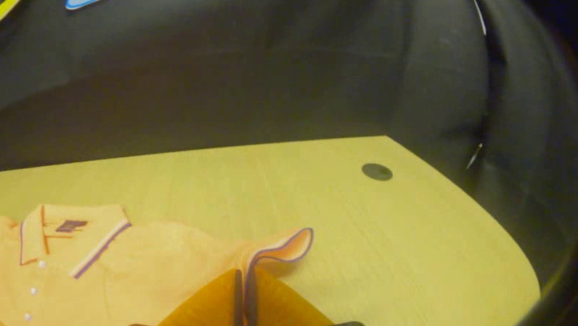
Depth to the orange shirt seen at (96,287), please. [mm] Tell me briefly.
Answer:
Roughly 122 millimetres from the viewpoint.
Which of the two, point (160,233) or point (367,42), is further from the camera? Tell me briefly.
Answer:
That would be point (367,42).
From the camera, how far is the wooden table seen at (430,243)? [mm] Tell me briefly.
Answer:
It's about 230 millimetres away.
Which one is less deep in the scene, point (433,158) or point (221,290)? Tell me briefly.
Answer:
Point (221,290) is the nearer one.
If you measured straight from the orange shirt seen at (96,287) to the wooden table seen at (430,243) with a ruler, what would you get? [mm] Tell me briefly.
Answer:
The distance is about 358 millimetres.
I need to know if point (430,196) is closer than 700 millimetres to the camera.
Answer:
yes
